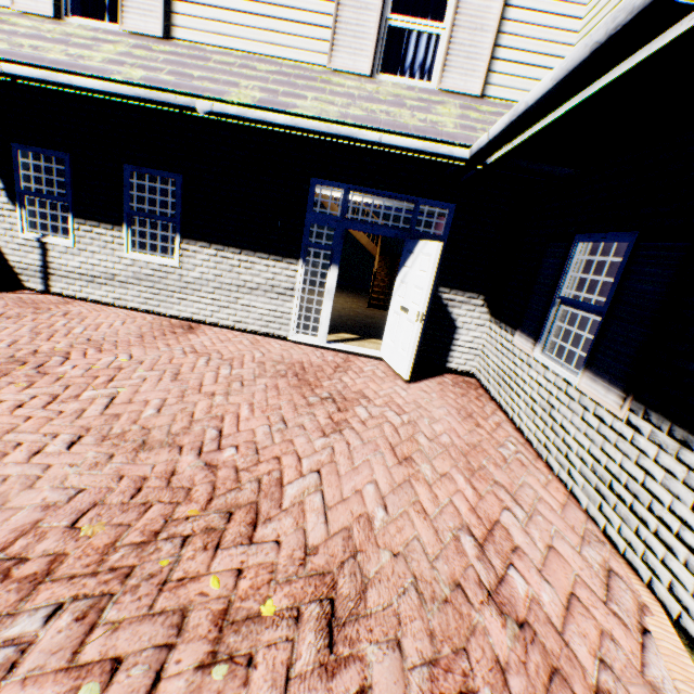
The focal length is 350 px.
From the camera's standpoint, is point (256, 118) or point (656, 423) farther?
point (256, 118)

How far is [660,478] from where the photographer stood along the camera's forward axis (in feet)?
8.52

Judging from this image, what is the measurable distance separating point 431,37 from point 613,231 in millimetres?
4594

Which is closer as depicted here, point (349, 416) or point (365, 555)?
point (365, 555)

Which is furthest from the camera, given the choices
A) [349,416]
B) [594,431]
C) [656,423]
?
[349,416]

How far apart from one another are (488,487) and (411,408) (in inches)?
64.8

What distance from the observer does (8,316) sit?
5.27 m

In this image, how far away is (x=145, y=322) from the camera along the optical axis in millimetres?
6309

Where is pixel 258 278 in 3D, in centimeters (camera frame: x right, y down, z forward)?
(-166, -129, 650)

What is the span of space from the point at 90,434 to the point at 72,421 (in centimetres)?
30

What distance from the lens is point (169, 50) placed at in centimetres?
529

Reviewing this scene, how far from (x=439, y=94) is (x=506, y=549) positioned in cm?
611

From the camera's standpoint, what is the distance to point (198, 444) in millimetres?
3203

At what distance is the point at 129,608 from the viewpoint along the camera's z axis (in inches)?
69.7

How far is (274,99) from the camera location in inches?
187

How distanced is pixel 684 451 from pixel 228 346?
223 inches

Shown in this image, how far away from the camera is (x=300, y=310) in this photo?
931 centimetres

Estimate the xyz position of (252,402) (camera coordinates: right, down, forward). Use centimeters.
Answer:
(-114, 67, 416)

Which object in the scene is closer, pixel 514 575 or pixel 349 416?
pixel 514 575

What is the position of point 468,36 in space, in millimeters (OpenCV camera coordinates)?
(1817, -4627, 5168)

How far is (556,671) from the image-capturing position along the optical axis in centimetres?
191

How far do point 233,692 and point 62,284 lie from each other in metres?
7.77

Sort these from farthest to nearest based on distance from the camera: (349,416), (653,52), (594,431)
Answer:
(349,416), (594,431), (653,52)
